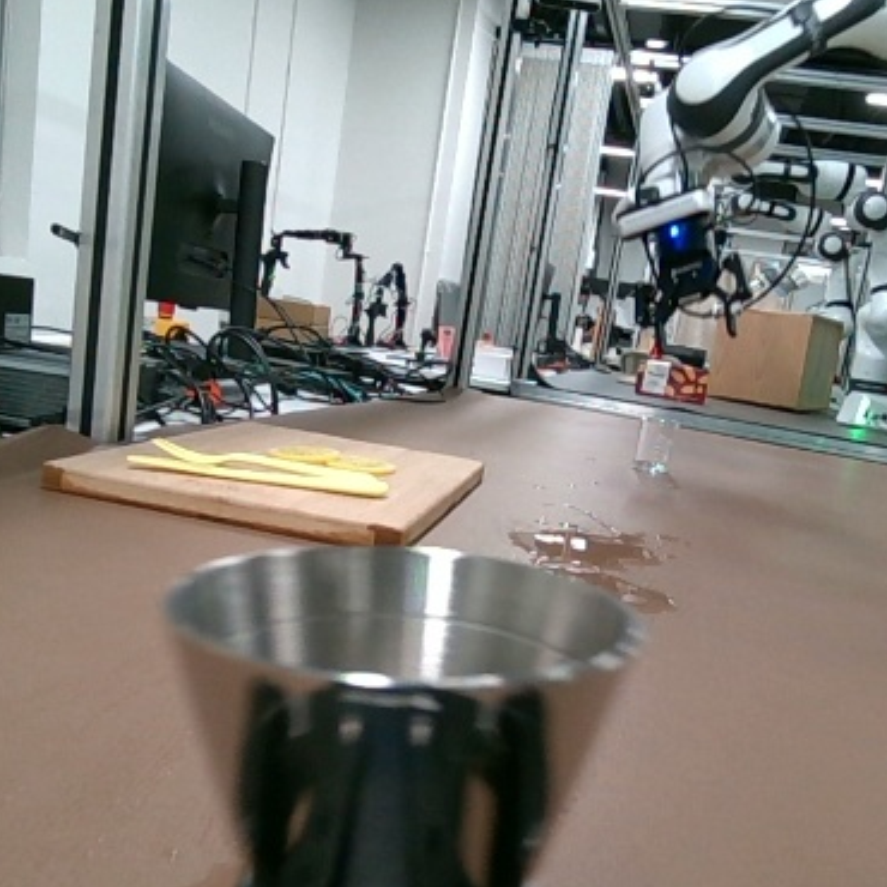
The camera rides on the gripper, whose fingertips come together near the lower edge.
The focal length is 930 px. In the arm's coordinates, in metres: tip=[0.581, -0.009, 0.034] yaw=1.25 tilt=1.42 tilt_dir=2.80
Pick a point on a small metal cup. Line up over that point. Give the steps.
Small metal cup: pixel (396, 650)
Where the gripper would land: (393, 869)
Offset right in the image: about -0.004 m
Offset up in the image: about -0.012 m (measured in the arm's xy plane; from this camera angle, the point appears above the landing spot)
Image right, in the arm's axes = (cos(yaw), sin(yaw)) = (cos(1.25), sin(1.25)) = (0.315, 0.949)
Image up, in the arm's axes = (-sin(yaw), cos(yaw)) = (-0.949, 0.315)
Move = offset right * image right + offset up * image up = -0.004 * (0.315, 0.949) + (-0.012) * (-0.949, 0.315) = (0.010, -0.008) m
Goal = tip + move = (0.581, -0.009) + (0.010, -0.008) = (0.591, -0.017) m
Length of the move = sqrt(0.010^2 + (-0.008)^2) = 0.013 m
Lined up already (within 0.02 m)? 0.013 < 0.02, so yes
